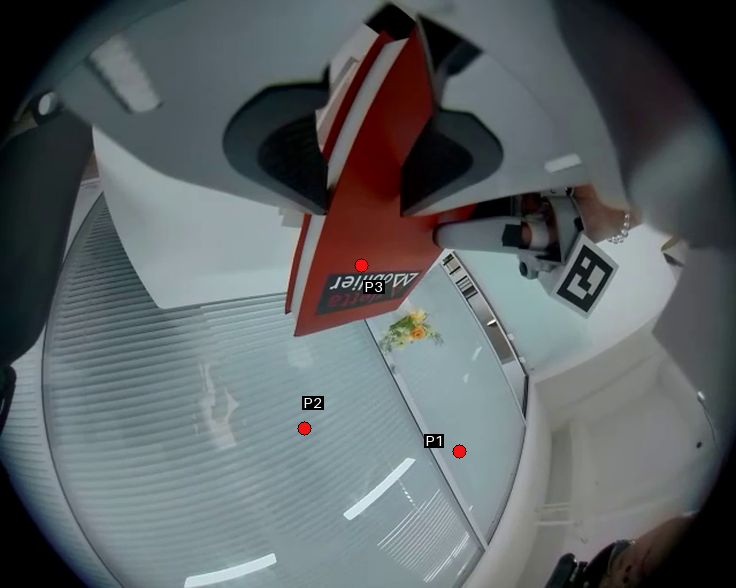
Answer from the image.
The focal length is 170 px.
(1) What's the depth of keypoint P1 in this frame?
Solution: approx. 55.0 centimetres
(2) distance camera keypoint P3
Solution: approx. 13.9 centimetres
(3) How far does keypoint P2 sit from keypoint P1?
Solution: approx. 67.3 centimetres
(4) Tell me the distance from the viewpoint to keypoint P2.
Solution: approx. 37.1 centimetres
